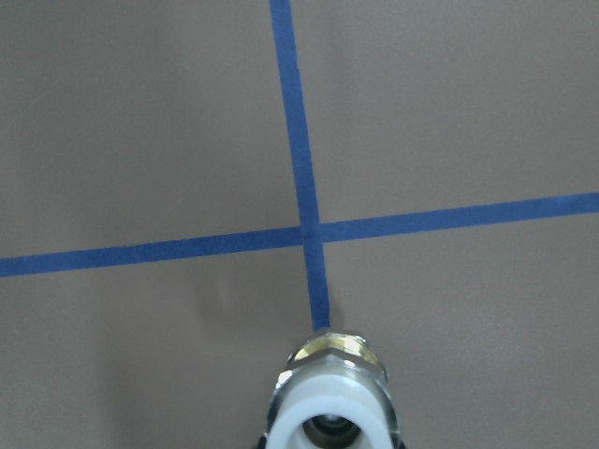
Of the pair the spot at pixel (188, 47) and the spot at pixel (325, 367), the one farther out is the spot at pixel (188, 47).
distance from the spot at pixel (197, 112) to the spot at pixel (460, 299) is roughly 16.4 centimetres
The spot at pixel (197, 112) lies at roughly 21.9 centimetres from the camera.
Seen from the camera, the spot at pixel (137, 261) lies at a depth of 22.9 centimetres.
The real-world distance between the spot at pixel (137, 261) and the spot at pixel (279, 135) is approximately 10.0 centimetres.
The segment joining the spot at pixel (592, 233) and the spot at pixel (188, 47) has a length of 22.2 centimetres.
